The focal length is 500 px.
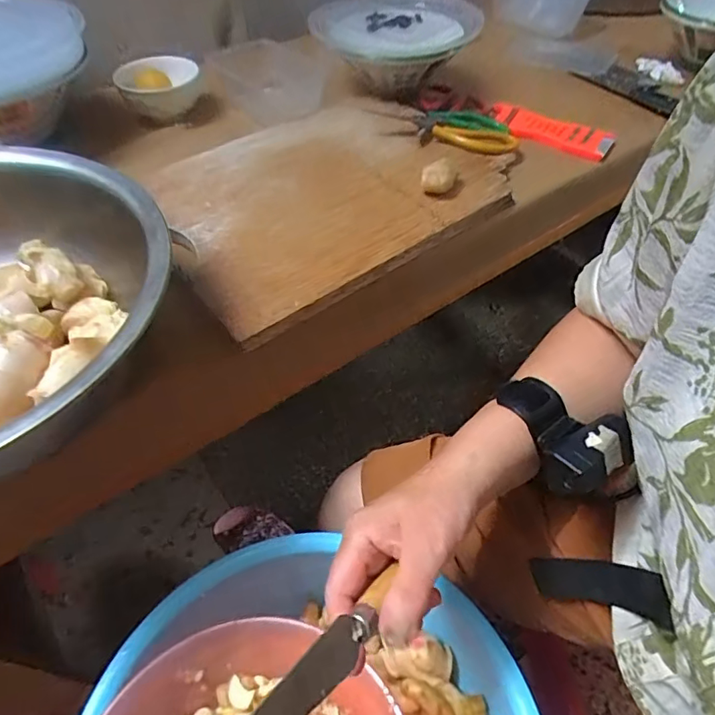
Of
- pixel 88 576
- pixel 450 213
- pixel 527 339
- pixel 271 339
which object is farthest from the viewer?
pixel 527 339

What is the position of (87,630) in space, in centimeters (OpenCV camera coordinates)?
(-53.9, 54.5, 100.0)

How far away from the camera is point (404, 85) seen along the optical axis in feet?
2.377

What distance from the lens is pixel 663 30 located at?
3.385ft

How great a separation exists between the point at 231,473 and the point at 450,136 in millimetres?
905

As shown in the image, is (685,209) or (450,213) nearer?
(685,209)

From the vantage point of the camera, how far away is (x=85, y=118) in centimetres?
64.4

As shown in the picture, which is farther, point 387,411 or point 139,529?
point 387,411

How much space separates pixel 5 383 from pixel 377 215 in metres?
0.371

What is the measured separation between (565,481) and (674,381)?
94mm

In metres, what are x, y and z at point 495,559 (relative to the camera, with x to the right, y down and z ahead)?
(0.127, 0.185, 0.459)

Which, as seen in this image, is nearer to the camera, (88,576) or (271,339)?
(271,339)

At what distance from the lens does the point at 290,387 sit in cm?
50.3

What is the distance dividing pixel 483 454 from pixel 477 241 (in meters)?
0.305

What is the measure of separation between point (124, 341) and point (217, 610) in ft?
0.986

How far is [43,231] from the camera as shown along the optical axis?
18.64 inches

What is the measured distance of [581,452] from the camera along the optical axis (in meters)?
0.330

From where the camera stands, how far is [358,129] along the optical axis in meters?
0.673

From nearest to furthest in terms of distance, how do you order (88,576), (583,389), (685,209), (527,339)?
(685,209), (583,389), (88,576), (527,339)

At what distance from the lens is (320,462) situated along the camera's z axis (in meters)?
1.288

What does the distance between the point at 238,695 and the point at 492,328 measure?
1211 millimetres

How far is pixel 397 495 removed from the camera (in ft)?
1.053

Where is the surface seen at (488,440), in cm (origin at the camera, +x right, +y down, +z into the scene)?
(9.2, 5.8, 35.1)
